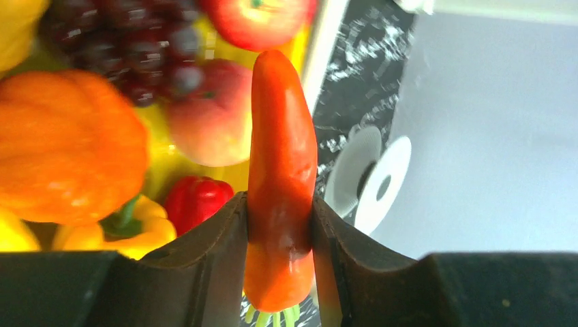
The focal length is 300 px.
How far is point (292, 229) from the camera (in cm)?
11.7
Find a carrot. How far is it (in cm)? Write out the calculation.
Position in the image: (279, 269)
Opposite edges: (248, 187), (313, 189)
Size in pixels = √((313 - 248)² + (189 - 187)²) = 65 px
Real size ≈ 2.6 cm
Depth = focal length × real size / size in pixels = 300 × 2.6 / 65 = 12.0 cm
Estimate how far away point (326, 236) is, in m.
0.09
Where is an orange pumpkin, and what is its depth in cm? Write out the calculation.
Position in the image: (75, 153)
Opposite edges: (74, 70), (74, 224)
Size in pixels = 224 - 70 = 154 px
Real size ≈ 6.6 cm
Depth = focal length × real size / size in pixels = 300 × 6.6 / 154 = 12.9 cm
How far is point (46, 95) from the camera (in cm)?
11.6
